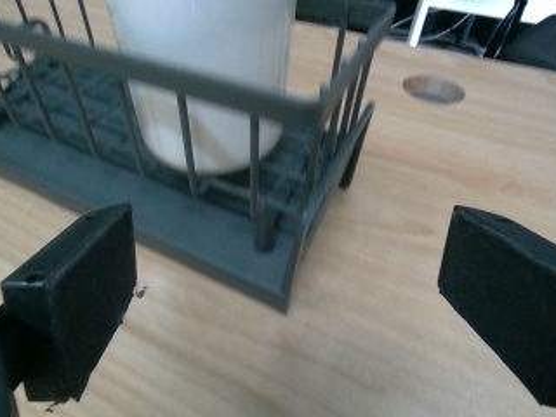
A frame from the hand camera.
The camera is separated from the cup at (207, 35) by 0.124 metres.
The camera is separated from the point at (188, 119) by 0.141 metres.
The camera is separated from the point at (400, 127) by 0.279 metres.
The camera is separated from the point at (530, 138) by 0.279 metres.
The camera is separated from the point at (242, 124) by 0.151 metres.
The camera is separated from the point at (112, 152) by 0.203 metres.
